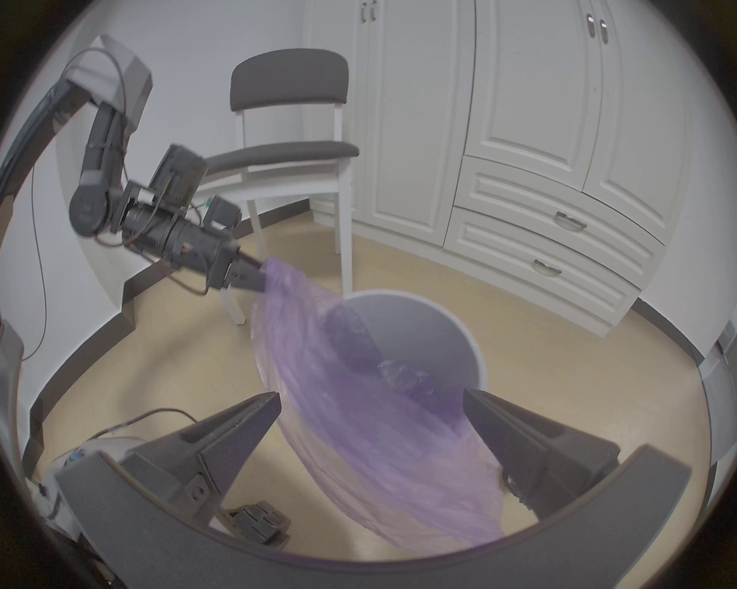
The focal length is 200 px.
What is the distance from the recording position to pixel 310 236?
1000 millimetres

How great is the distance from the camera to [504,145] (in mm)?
445

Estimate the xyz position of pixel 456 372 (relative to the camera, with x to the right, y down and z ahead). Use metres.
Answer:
(0.121, 0.106, 0.249)

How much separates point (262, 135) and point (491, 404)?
1251 mm

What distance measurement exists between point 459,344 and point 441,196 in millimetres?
612

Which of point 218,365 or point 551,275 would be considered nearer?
point 218,365

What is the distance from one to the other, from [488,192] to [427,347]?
0.580 m

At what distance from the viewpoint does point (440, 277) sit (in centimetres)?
76.0

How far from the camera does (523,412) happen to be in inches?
2.19

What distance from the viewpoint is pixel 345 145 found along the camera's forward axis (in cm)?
30.9

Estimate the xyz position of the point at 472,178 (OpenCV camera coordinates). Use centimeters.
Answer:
(34.9, -39.0, 55.9)

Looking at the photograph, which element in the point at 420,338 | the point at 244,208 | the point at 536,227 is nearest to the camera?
the point at 420,338

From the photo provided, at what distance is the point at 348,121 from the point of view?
26.74 inches

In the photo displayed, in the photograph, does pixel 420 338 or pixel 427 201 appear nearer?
pixel 420 338

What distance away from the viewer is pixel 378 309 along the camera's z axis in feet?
1.012

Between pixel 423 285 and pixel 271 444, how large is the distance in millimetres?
658

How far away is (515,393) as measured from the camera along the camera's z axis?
0.393m

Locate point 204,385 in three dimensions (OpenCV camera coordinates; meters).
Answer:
(-0.402, 0.221, 0.377)

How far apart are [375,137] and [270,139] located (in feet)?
1.906

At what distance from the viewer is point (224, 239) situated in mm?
185

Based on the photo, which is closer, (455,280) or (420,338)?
(420,338)

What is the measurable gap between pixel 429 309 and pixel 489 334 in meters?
0.391

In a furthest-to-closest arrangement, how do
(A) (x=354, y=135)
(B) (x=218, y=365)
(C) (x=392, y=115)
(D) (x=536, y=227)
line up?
(A) (x=354, y=135) > (C) (x=392, y=115) > (D) (x=536, y=227) > (B) (x=218, y=365)
